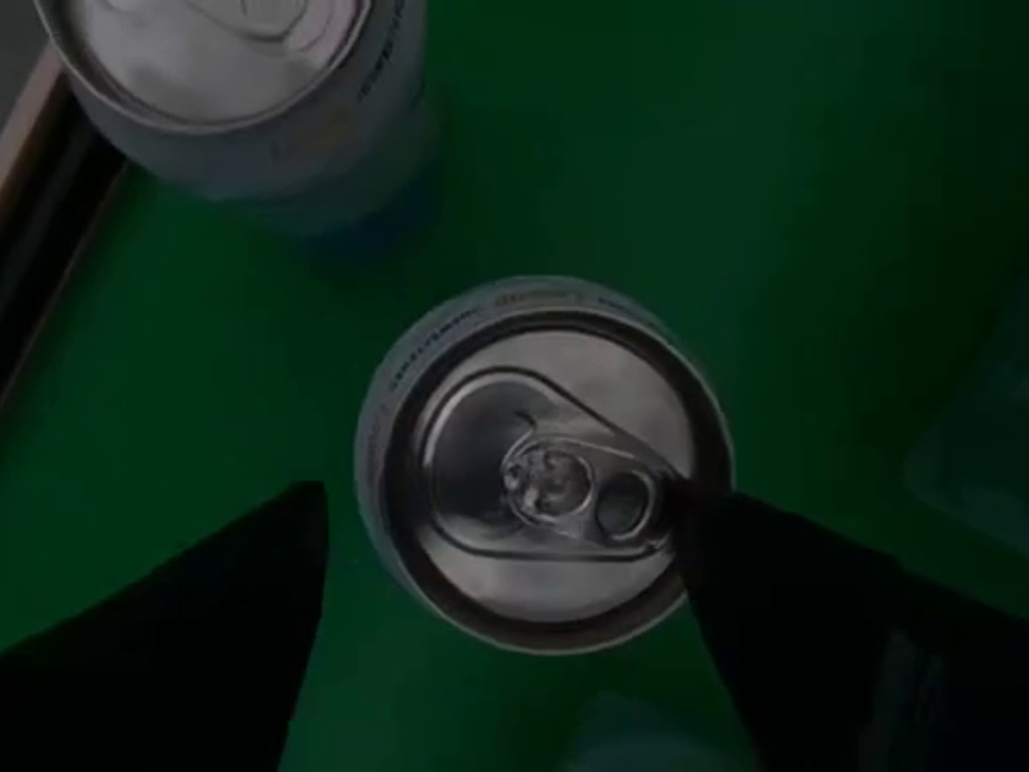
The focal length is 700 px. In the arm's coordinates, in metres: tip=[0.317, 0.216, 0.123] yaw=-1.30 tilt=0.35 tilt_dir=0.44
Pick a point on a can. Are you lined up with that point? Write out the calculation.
Can: pixel (539, 410)
Going straight down, the gripper lands at: (496, 515)
Gap right in the image ~ 0.006 m
Gap up in the image ~ 0.017 m
Image right, in the arm's axes = (cos(yaw), sin(yaw)) = (cos(-1.30), sin(-1.30)) = (0.267, -0.964)
Image up, in the arm's axes = (-sin(yaw), cos(yaw)) = (0.964, 0.267)
Move = gap right * image right + gap up * image up = 0.006 * (0.267, -0.964) + 0.017 * (0.964, 0.267) = (0.018, -0.001) m
Target = tip + move = (0.317, 0.216) + (0.018, -0.001) = (0.335, 0.215) m
Distance to move = sqrt(0.018**2 + (-0.001)**2) = 0.018 m
Lined up (within 0.02 m)? 0.018 < 0.02, so yes
